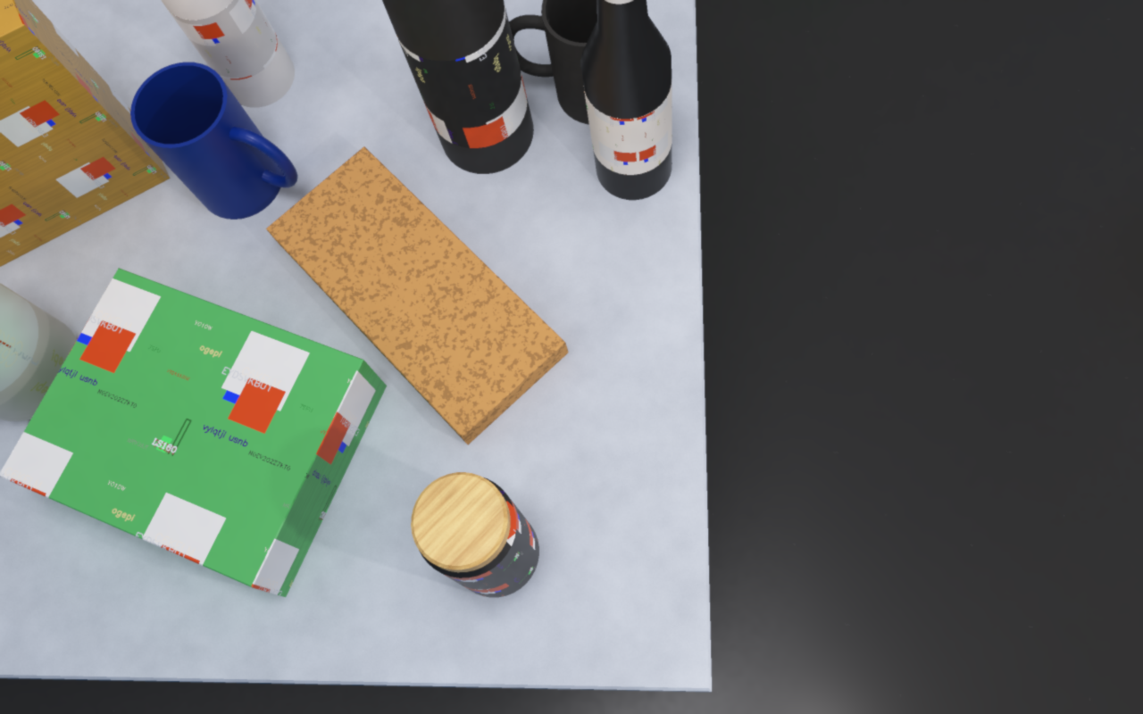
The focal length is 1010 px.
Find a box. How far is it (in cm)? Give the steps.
Pixel: (419, 294)
Edge pixels: (367, 337), (466, 245)
Size in pixels = sqrt((466 - 367)**2 + (337 - 245)**2) = 135 px
Real size ~ 10.1 cm
Depth = focal length * real size / size in pixels = 1010 * 10.1 / 135 = 75.6 cm
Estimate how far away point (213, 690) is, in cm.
134.3
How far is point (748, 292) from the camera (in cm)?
145.6
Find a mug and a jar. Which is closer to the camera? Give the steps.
Mug: pixel (217, 152), depth ~ 73.4 cm
Jar: pixel (474, 535), depth ~ 57.8 cm
Compare the depths: 57.8 < 73.4
Closer to the camera: jar
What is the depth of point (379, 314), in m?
0.750
